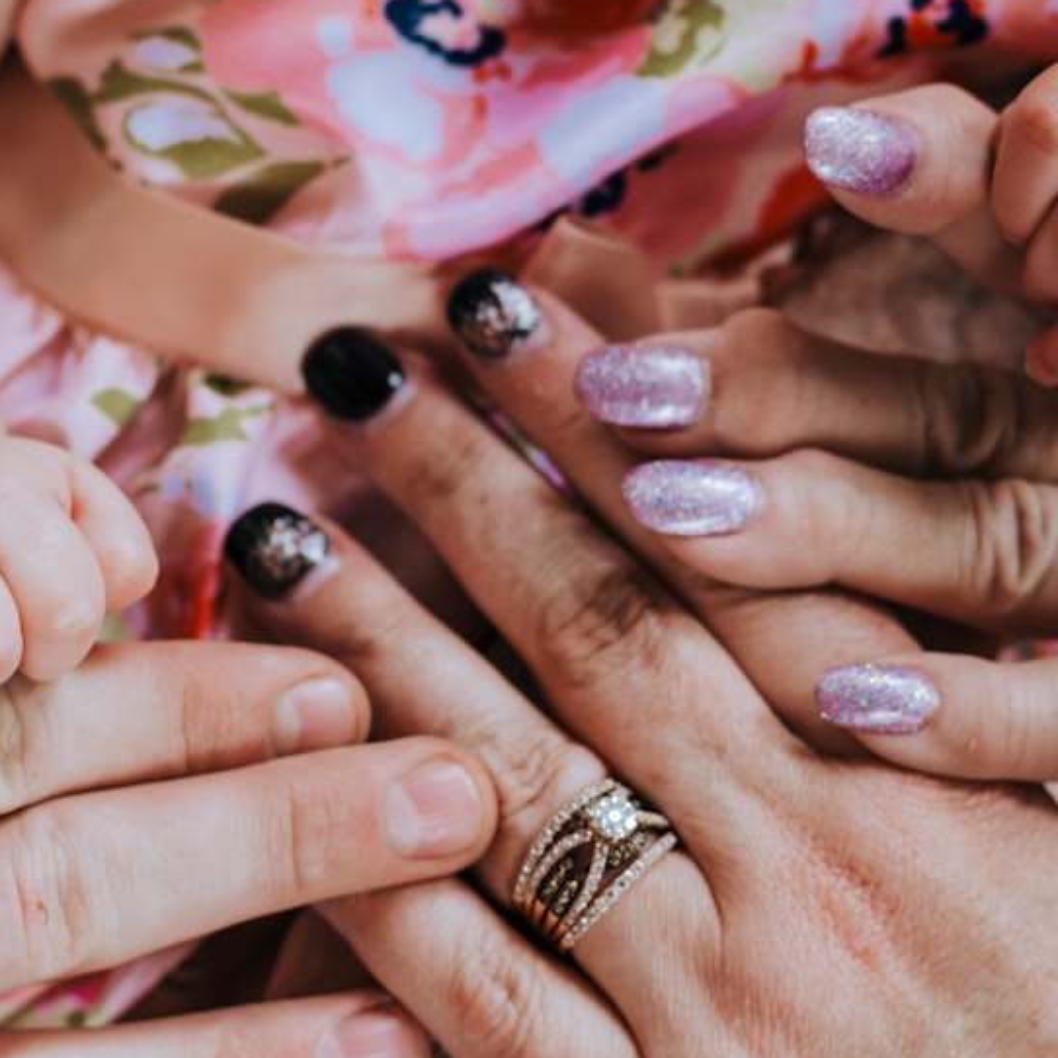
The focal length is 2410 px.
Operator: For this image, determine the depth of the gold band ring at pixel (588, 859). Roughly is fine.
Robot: 29cm
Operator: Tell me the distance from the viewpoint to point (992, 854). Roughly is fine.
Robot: 29cm
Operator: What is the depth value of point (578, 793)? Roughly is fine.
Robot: 29cm
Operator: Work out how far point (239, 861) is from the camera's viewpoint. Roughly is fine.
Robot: 28cm
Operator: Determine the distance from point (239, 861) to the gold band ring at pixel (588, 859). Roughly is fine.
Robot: 4cm
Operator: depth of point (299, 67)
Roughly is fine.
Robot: 31cm
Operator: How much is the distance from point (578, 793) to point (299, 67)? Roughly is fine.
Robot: 10cm
